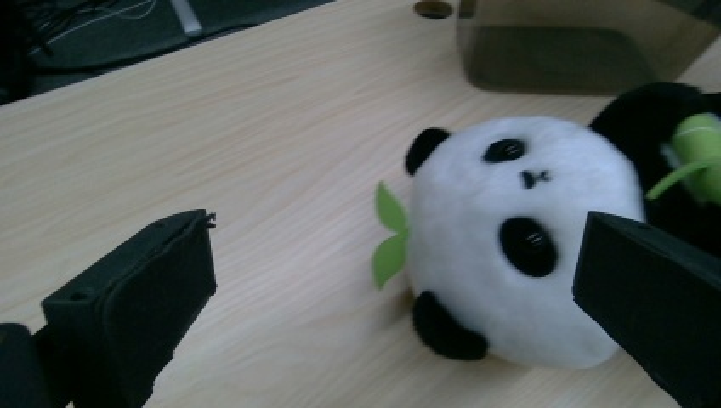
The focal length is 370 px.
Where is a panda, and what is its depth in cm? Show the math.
Pixel: (514, 175)
Endpoints: (525, 118), (525, 364)
Apparent span = 364 - 118 = 246 px
Physical span ≈ 12.2 cm
Distance from the camera = focal length × physical span / apparent span = 370 × 12.2 / 246 = 18.3 cm
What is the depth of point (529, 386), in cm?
21.0
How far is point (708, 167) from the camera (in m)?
0.164
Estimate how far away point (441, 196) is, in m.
0.182
